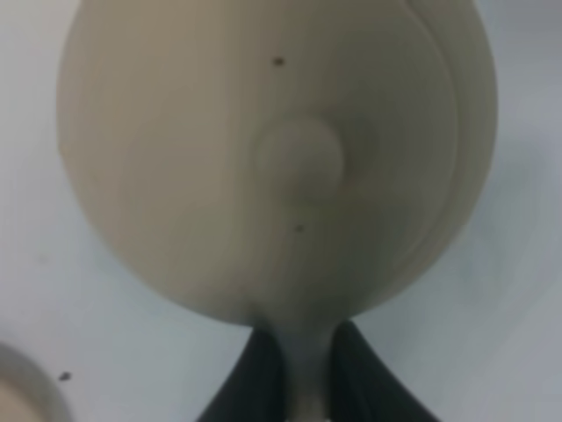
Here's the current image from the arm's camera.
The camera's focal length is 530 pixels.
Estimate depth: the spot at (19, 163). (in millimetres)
roughly 174 millimetres

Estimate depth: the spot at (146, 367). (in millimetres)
roughly 210 millimetres

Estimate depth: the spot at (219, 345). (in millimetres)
roughly 221 millimetres

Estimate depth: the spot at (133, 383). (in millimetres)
roughly 210 millimetres

